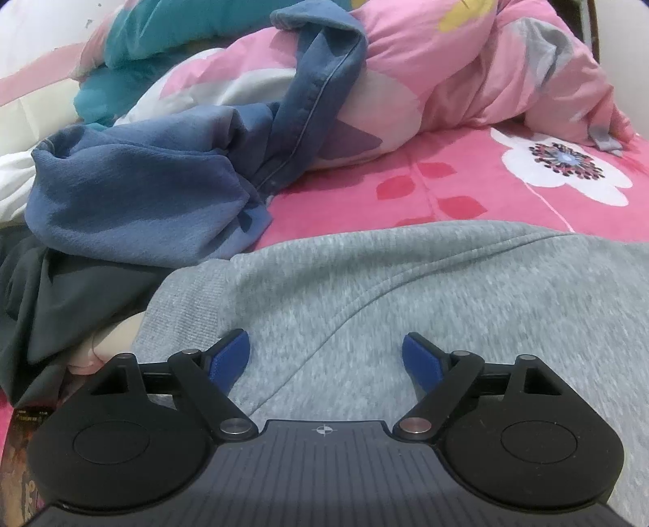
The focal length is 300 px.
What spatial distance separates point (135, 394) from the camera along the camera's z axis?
6.6 cm

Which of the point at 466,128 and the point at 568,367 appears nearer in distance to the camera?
the point at 568,367

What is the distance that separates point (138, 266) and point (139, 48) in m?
0.453

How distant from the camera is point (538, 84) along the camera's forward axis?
33.0 cm

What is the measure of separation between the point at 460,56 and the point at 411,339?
0.409 metres

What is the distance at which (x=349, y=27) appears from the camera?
0.235 meters

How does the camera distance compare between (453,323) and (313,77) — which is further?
(313,77)

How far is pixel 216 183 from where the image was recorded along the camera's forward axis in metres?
0.224

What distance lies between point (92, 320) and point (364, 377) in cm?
16.8

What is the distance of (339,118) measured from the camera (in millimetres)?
303

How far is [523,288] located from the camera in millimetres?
148

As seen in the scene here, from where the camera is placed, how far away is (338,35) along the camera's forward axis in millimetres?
246

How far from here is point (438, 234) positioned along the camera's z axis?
0.538ft

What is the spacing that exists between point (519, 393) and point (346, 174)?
32.8 cm

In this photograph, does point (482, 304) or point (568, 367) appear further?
point (482, 304)

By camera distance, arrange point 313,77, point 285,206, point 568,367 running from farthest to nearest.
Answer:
point 285,206 > point 313,77 > point 568,367

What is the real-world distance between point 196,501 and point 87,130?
22.3 centimetres

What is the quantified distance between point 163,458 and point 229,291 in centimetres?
10.9

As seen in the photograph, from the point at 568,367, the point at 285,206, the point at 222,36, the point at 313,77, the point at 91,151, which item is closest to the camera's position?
the point at 568,367

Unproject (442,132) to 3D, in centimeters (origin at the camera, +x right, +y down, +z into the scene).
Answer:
(18.6, -21.2, 42.2)

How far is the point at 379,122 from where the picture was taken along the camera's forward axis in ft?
1.056

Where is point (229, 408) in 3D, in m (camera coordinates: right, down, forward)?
(-0.025, 0.037, 0.068)

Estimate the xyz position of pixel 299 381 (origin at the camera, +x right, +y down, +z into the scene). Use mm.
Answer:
(-12, 55, 135)
